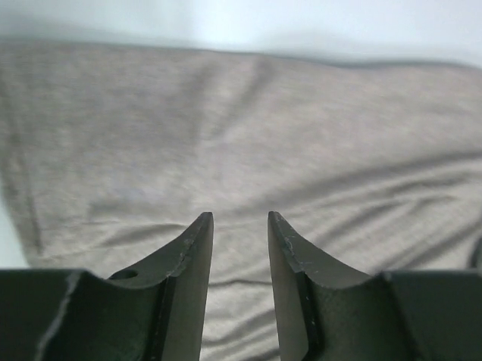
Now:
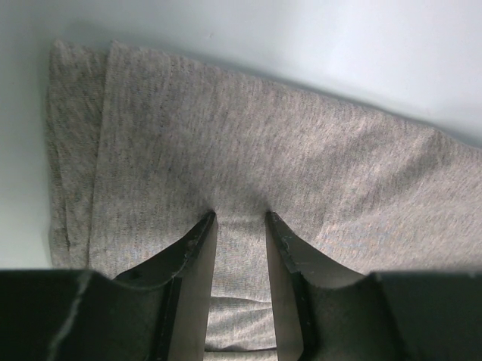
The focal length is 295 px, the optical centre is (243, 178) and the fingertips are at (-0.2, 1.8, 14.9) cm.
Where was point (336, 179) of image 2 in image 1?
[194, 106]
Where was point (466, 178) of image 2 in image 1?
[301, 85]
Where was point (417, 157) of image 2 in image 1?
[254, 78]
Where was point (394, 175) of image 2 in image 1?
[242, 95]
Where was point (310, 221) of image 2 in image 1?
[187, 142]
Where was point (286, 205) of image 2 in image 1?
[165, 134]
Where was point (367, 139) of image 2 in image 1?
[206, 73]
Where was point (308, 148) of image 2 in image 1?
[162, 89]
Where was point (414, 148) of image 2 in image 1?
[249, 72]
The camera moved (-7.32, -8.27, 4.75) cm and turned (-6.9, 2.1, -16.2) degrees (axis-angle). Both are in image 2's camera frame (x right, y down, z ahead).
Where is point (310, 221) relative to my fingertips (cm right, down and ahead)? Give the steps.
Match in image 1: (187, 142)
Lens distortion: small
Corrected for the turn = (187, 142) rotated by (6.9, -2.1, 16.2) degrees = (192, 89)
Shift in y = 89 − 221 = -132 px
Pixels from centre = 89 − 178 = -89 px
Depth = (focal length × move down − pixels from centre × move ahead) ÷ shift = (295 × (-8.27) − (-89) × 4.75) ÷ (-132) = (-2439.65 − (-422.75)) ÷ (-132) = -2016.9 ÷ (-132) = 15.3 cm
Right of the camera = (x − centre x) × depth ÷ focal length = (310 − 243) × 15.3 ÷ 295 = 3.5 cm
Down from the camera = (y − centre y) × depth ÷ focal length = (221 − 178) × 15.3 ÷ 295 = 2.2 cm
From the fingertips = (right, down, depth) − fingertips = (3.5, 2.2, 15.3) − (-0.2, 1.8, 14.9) = (3.7, 0.4, 0.4) cm
Between the fingers? maybe
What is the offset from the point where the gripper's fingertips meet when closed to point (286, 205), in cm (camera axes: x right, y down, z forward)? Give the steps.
Match in image 1: (165, 134)
Lens distortion: small
Corrected for the turn = (165, 134) rotated by (6.9, -2.1, 16.2) degrees = (172, 74)
Shift in y = 74 − 205 = -131 px
Pixels from centre = 74 − 178 = -104 px
Depth = (focal length × move down − pixels from centre × move ahead) ÷ shift = (295 × (-8.27) − (-104) × 4.75) ÷ (-131) = (-2439.65 − (-494)) ÷ (-131) = -1945.65 ÷ (-131) = 14.9 cm
Right of the camera = (x − centre x) × depth ÷ focal length = (286 − 243) × 14.9 ÷ 295 = 2.2 cm
Down from the camera = (y − centre y) × depth ÷ focal length = (205 − 178) × 14.9 ÷ 295 = 1.4 cm
From the fingertips = (right, down, depth) − fingertips = (2.2, 1.4, 14.9) − (-0.2, 1.8, 14.9) = (2.4, -0.4, 0.0) cm
Between the fingers? maybe
